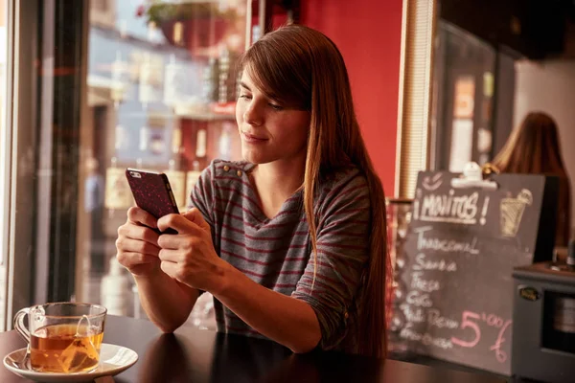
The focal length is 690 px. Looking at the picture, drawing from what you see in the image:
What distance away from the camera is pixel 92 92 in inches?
117

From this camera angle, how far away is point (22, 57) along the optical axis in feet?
8.52

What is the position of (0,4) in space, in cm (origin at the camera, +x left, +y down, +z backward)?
(104, -68, -250)

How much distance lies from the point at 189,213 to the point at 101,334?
0.31 meters

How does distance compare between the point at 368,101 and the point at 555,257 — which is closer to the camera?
the point at 555,257

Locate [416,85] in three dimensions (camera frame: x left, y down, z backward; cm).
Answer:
(-52, -43, -279)

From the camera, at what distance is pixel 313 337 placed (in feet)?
3.91

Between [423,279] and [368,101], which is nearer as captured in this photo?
[423,279]

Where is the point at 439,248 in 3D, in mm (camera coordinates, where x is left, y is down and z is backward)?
(-539, 202, -2451)

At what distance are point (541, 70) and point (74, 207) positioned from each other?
191 centimetres

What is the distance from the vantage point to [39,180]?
270 cm

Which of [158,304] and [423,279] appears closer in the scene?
[158,304]

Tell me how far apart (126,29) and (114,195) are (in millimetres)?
762

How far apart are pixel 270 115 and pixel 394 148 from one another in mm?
1607

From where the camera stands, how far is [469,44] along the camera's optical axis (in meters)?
2.73

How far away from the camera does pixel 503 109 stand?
8.52 feet

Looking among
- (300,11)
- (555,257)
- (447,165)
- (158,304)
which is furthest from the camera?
(300,11)

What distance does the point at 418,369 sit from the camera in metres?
1.04

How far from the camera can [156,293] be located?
1.32 metres

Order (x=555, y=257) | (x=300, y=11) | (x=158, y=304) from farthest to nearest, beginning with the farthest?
(x=300, y=11) → (x=555, y=257) → (x=158, y=304)

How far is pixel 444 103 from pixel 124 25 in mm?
1479

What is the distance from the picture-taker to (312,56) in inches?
53.8

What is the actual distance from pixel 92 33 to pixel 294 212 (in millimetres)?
1842
